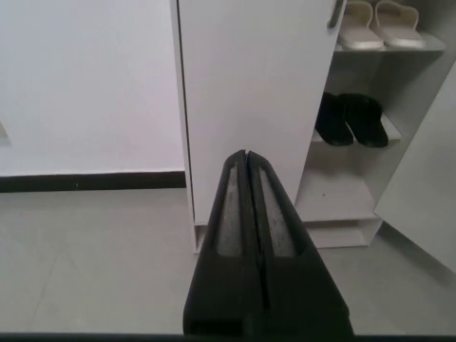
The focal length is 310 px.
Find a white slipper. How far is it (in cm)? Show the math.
Position in the image: (396, 17)
Edge pixels: (374, 21), (416, 26)
Span in the image = sqrt((416 - 374)^2 + (26 - 21)^2) = 42 px
Physical span ≈ 7.4 cm
Distance = focal length * physical span / span in the image = 310 * 7.4 / 42 = 54.6 cm
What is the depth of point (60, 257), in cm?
80.4
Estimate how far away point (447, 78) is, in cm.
51.7
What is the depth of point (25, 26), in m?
0.65
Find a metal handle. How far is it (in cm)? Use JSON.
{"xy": [332, 22], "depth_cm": 42.9}
